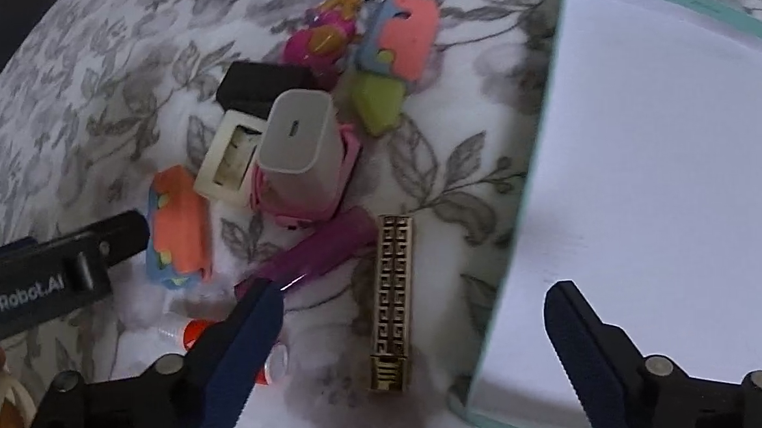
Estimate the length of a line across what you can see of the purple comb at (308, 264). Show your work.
Actual size ≈ 1.9 cm
Opposite edges: (296, 244), (317, 277)
Apparent size = √((317 − 296)² + (277 − 244)²) = 39 px
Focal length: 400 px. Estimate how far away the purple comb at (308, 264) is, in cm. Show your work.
Distance from the camera = focal length × actual size ÷ apparent size = 400 × 1.9 ÷ 39 = 19.5 cm
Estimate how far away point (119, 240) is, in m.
0.126
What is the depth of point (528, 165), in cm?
20.7
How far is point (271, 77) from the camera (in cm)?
20.8
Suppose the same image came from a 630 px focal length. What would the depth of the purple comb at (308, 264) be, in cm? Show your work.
Distance from the camera = focal length × actual size ÷ apparent size = 630 × 1.9 ÷ 39 = 30.7 cm
